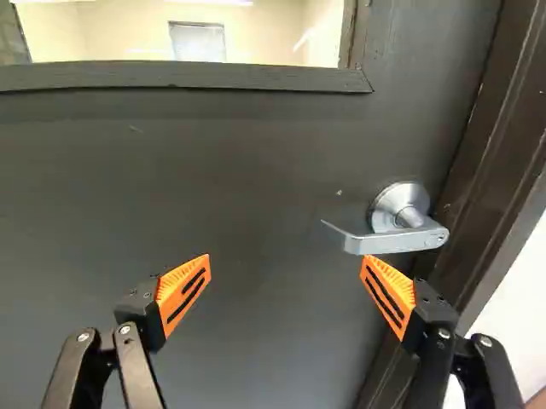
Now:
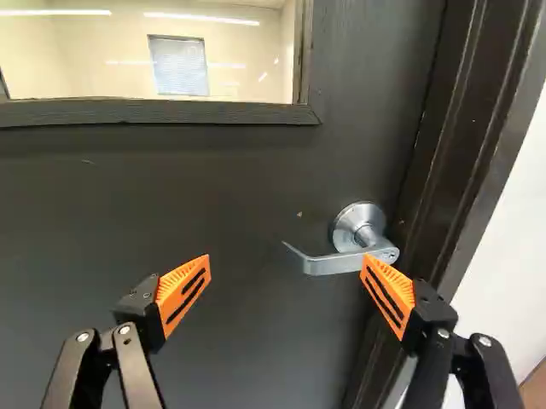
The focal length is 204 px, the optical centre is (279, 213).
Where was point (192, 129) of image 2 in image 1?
[238, 93]
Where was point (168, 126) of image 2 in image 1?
[214, 89]
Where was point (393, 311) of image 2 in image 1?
on the gripper
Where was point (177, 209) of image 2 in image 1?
[216, 180]
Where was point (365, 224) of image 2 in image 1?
[408, 205]
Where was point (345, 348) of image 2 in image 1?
[368, 337]
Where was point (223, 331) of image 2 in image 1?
[251, 309]
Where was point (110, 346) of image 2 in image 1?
on the gripper
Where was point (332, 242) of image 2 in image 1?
[370, 223]
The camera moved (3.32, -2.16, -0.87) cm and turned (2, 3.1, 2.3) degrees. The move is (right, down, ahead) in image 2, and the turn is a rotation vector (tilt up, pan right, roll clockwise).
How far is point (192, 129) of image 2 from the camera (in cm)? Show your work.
Same point in image 1: (238, 93)
Lens distortion: small
Without the rotation = (238, 93) rotated by (-2, -3.1, -2.3) degrees = (223, 103)
Disparity in x = 223 − 192 = 31 px
Pixels from centre = 223 − 279 = -56 px
Depth = (focal length × move right − pixels from centre × move ahead) ÷ disparity = (204 × 3.32 − (-56) × (-0.87)) ÷ 31 = (677.28 − 48.72) ÷ 31 = 628.56 ÷ 31 = 20.3 cm
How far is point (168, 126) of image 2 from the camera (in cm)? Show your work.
Same point in image 1: (214, 89)
Lens distortion: small
Without the rotation = (214, 89) rotated by (-2, -3.1, -2.3) degrees = (198, 99)
Disparity in x = 198 − 168 = 30 px
Pixels from centre = 198 − 279 = -81 px
Depth = (focal length × move right − pixels from centre × move ahead) ÷ disparity = (204 × 3.32 − (-81) × (-0.87)) ÷ 30 = (677.28 − 70.47) ÷ 30 = 606.81 ÷ 30 = 20.2 cm
